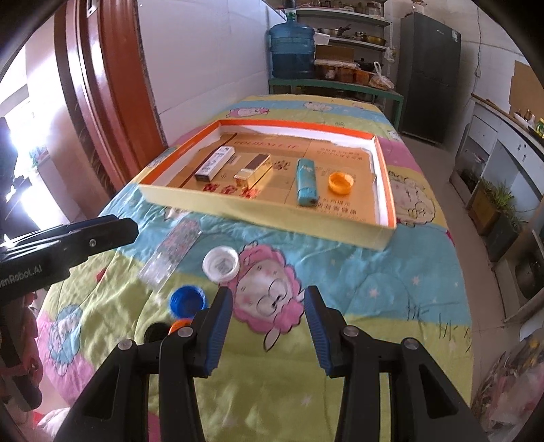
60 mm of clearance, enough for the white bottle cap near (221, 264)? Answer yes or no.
Yes.
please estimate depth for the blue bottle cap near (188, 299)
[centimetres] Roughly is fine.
16 cm.
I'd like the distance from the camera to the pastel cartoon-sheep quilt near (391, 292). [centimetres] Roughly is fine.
15 cm.
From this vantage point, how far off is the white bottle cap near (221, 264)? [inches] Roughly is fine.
7 in.
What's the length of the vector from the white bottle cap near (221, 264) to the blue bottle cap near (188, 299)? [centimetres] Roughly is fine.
4 cm.
